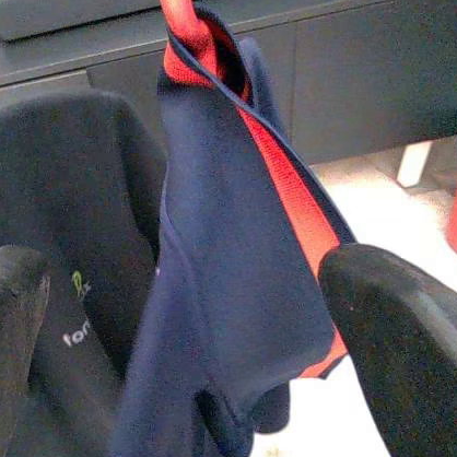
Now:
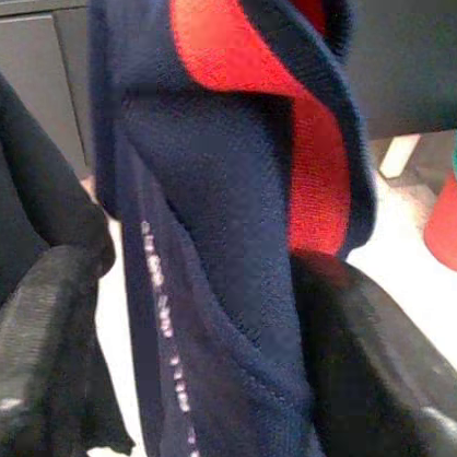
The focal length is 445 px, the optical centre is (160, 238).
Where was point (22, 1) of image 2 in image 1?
[61, 62]
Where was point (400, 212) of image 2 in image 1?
[421, 217]
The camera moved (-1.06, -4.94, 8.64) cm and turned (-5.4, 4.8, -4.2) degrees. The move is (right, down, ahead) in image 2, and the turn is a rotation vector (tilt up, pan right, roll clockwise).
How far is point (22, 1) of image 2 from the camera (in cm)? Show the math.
In image 1: (61, 62)
Lens distortion: small
With the camera's turn undone = (61, 62) rotated by (5.4, -4.8, 4.2) degrees = (31, -2)
Disparity in x = 31 - 22 = 9 px, too small to triangulate
Depth ~ 60.3 cm
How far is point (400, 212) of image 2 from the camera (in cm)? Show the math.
In image 1: (421, 217)
Lens distortion: small
With the camera's turn undone = (421, 217) rotated by (5.4, -4.8, 4.2) degrees = (377, 194)
Disparity in x = 377 - 400 = -23 px
Pixels from centre = 377 - 160 = 217 px
Depth = (focal length * move right - pixels from centre * move ahead) / disparity = (445 * (-1.06) - 217 * 8.64) / (-23) = (-471.7 - 1874.88) / (-23) = -2346.58 / (-23) = 102.0 cm
